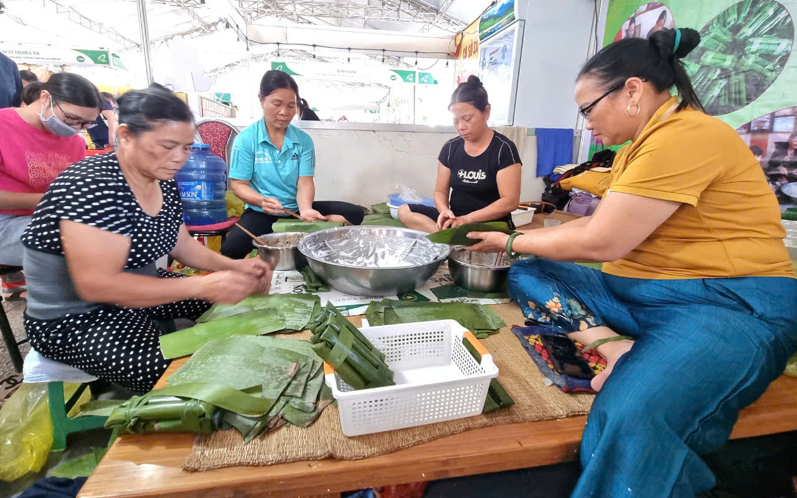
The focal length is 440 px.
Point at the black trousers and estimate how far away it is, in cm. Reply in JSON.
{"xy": [264, 225], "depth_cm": 245.0}
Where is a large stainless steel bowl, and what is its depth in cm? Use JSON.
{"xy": [367, 271], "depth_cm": 141.0}
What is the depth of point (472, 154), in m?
2.55
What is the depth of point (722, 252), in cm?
118.3
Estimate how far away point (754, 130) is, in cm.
258.1
